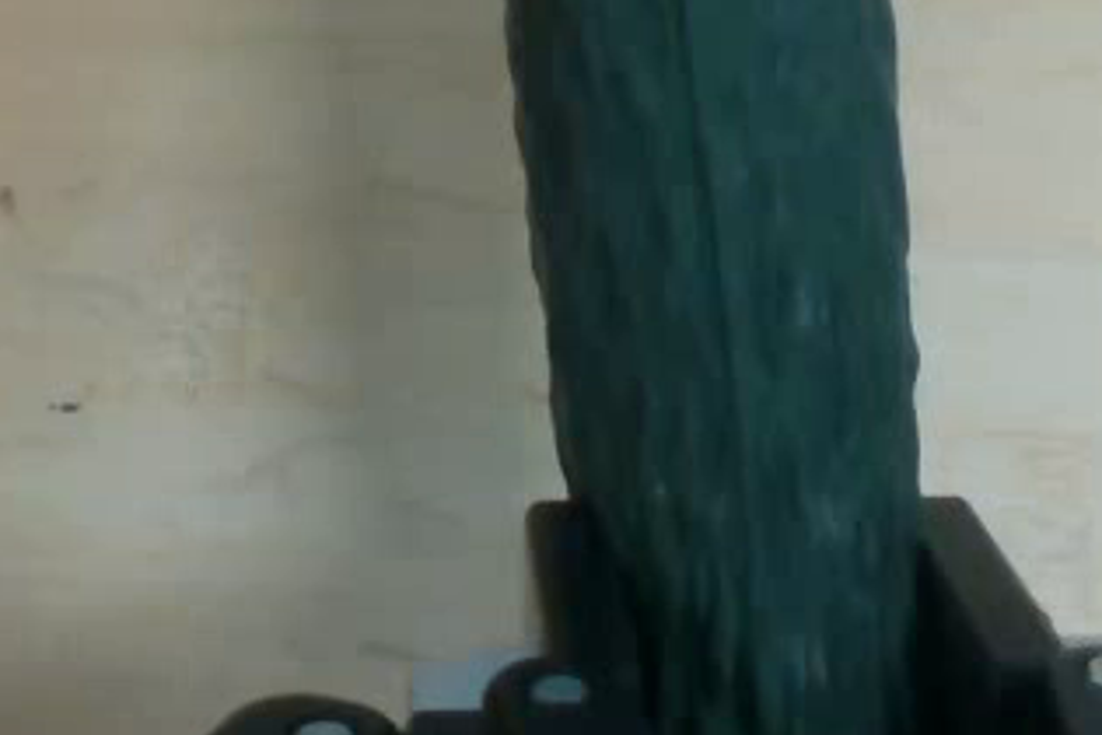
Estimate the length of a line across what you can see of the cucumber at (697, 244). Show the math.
Physical size ≈ 3.2 cm
Edges: (534, 260), (907, 225)
Size in the image = √((907 − 534)² + (260 − 225)²) = 375 px
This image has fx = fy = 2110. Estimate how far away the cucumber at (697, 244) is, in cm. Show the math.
Depth = focal length × physical size ÷ size in the image = 2110 × 3.2 ÷ 375 = 18.0 cm
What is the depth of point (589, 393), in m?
0.181
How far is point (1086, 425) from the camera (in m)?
0.270
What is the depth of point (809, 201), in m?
0.176
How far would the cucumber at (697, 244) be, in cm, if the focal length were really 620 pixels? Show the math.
Depth = focal length × physical size ÷ size in the image = 620 × 3.2 ÷ 375 = 5.3 cm
